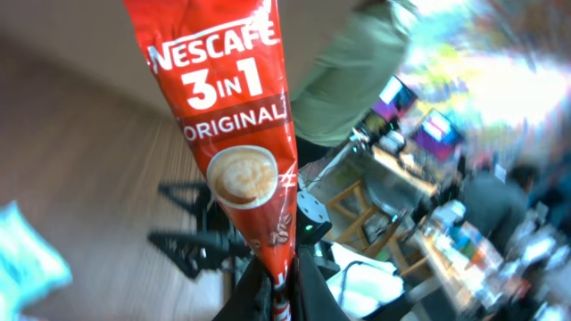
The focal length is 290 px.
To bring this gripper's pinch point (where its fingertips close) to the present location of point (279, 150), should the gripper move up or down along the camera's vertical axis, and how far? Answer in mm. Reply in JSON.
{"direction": "up", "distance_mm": 36}

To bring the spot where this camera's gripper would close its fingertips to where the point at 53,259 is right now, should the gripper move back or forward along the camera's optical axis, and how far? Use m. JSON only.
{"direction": "forward", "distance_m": 0.296}

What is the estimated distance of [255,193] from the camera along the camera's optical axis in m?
0.074

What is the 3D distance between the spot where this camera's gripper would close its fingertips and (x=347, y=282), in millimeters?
430

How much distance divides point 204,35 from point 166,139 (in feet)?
2.403

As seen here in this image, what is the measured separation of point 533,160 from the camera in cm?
263.9

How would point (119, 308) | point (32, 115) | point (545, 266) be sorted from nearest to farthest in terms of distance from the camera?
point (119, 308) → point (32, 115) → point (545, 266)

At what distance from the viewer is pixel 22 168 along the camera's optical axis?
467mm

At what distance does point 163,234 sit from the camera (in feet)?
1.055

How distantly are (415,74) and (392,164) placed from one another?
1108 millimetres

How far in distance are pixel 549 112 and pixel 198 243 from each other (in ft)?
11.458

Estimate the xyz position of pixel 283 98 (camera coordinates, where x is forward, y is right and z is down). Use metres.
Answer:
(0.070, -0.001, -0.015)

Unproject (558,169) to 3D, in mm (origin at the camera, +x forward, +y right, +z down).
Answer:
(2415, 2290, 74)

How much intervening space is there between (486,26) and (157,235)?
10.408 feet

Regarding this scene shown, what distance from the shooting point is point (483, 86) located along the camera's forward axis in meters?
2.698

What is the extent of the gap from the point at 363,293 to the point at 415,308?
0.430ft

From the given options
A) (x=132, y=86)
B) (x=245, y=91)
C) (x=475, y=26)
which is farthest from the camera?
(x=475, y=26)

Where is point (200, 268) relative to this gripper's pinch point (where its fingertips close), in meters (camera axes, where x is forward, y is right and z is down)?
(0.243, -0.100, 0.093)

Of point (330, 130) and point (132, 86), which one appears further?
point (330, 130)

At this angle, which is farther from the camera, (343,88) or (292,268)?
(343,88)

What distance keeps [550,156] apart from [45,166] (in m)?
3.442

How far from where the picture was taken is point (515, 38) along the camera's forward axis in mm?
2544

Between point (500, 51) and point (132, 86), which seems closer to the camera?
point (132, 86)

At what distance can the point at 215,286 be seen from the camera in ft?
1.779

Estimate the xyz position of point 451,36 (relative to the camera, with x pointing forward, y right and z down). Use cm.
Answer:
(256.7, 147.3, -112.0)

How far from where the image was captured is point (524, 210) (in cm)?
172.7

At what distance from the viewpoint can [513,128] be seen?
276.6cm
